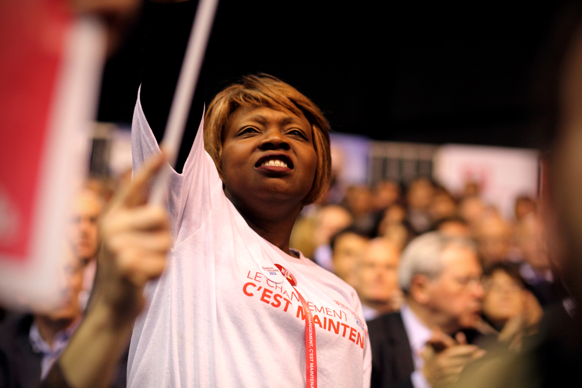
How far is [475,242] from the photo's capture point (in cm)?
393

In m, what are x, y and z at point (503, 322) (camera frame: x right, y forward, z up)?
(1.18, 2.75, -0.71)

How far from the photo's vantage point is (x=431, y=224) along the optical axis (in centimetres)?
380

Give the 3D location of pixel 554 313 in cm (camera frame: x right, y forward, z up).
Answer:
(31, 58, -14)

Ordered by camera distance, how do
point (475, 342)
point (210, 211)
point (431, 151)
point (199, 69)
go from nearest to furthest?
point (199, 69) < point (210, 211) < point (475, 342) < point (431, 151)

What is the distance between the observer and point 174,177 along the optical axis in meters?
1.02

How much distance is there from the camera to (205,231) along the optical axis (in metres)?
1.15

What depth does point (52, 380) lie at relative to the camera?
0.54 metres

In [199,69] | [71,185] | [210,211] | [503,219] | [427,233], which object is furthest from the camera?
[503,219]

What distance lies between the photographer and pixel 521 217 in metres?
4.86

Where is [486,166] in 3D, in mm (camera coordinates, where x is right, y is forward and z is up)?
(2870, 7301, 410)

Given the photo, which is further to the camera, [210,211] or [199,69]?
[210,211]

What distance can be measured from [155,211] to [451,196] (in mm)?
4984

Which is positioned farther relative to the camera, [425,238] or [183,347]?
[425,238]

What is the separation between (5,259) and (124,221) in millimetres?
125

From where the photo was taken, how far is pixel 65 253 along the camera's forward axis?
42 centimetres

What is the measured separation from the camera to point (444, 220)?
374 centimetres

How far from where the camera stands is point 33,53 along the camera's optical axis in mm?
415

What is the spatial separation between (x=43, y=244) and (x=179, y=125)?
19 cm

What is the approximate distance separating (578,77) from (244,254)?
2.74ft

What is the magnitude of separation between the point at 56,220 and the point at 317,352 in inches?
34.2

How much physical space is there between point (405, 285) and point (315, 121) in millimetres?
1245

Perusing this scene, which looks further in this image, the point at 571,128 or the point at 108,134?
the point at 108,134
